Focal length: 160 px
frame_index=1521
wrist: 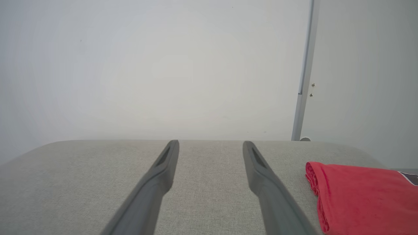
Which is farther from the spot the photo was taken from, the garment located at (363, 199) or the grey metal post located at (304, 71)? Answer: the grey metal post
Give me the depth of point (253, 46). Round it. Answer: roughly 45 cm
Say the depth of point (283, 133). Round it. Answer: roughly 55 cm
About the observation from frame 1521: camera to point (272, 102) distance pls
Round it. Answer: roughly 51 cm
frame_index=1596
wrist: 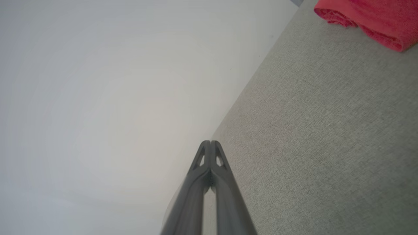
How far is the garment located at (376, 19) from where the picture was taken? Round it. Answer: roughly 13 cm
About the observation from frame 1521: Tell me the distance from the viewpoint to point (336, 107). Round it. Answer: roughly 51 cm
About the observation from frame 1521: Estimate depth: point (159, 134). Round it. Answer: roughly 56 cm
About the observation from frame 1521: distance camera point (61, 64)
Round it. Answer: roughly 46 cm
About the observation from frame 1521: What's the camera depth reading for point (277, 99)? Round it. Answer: roughly 50 cm
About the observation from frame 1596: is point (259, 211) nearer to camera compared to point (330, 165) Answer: no
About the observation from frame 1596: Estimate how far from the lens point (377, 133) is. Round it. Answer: roughly 13 cm
